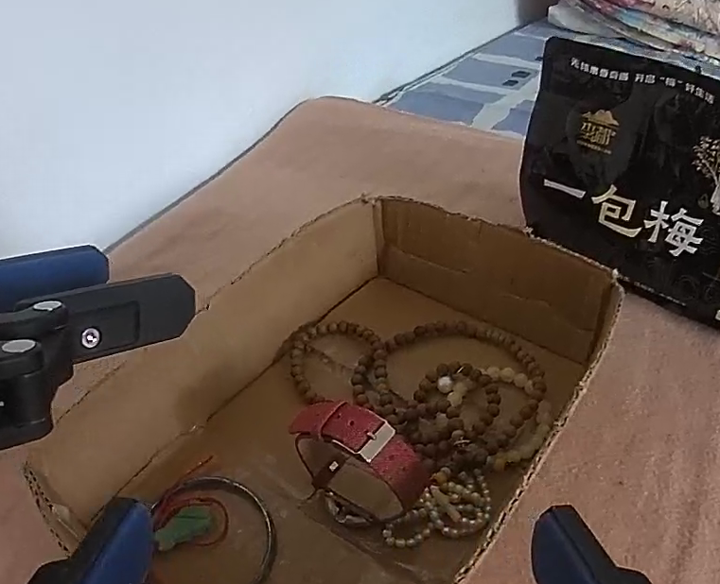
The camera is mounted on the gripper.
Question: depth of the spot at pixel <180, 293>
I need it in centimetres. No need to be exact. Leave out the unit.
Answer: 16

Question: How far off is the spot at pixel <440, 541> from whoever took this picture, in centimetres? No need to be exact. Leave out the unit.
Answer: 24

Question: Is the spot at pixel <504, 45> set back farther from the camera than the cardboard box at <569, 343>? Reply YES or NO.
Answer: YES

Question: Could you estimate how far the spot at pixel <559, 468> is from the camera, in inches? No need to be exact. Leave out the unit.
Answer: 10

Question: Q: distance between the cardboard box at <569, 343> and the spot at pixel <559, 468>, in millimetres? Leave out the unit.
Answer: 77

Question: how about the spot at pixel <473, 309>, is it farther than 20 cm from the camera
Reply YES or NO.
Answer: YES

